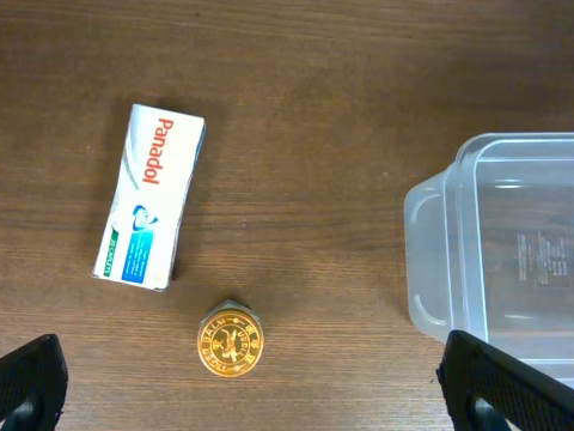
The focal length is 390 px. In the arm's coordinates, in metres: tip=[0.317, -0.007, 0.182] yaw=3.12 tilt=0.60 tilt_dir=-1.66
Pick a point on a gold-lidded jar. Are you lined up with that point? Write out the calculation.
Gold-lidded jar: at (230, 334)
Spot straight below the gripper: (242, 299)
Gap right in the image ≈ -0.008 m
Gap up in the image ≈ -0.016 m
Image right, in the arm's axes = (cos(yaw), sin(yaw)) = (cos(3.12), sin(3.12)) = (-1.000, 0.022)
Image up, in the arm's axes = (-sin(yaw), cos(yaw)) = (-0.022, -1.000)
Move = gap right · image right + gap up · image up = -0.008 · (-1.000, 0.022) + (-0.016) · (-0.022, -1.000) = (0.008, 0.016) m
Goal = tip + move = (0.317, -0.007) + (0.008, 0.016) = (0.325, 0.009) m
Length of the move = √(0.008² + 0.016²) = 0.018 m
Lined up (within 0.02 m)? 0.018 < 0.02, so yes
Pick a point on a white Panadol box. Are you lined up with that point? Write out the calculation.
White Panadol box: at (164, 138)
Spot straight below the gripper: (242, 299)
Gap right in the image ≈ -0.056 m
Gap up in the image ≈ 0.111 m
Image right, in the arm's axes = (cos(yaw), sin(yaw)) = (cos(3.12), sin(3.12)) = (-1.000, 0.022)
Image up, in the arm's axes = (-sin(yaw), cos(yaw)) = (-0.022, -1.000)
Move = gap right · image right + gap up · image up = -0.056 · (-1.000, 0.022) + 0.111 · (-0.022, -1.000) = (0.054, -0.112) m
Goal = tip + move = (0.317, -0.007) + (0.054, -0.112) = (0.371, -0.119) m
Length of the move = √(0.054² + (-0.112)²) = 0.124 m
Lined up (within 0.02 m)? 0.124 ≥ 0.02, so no
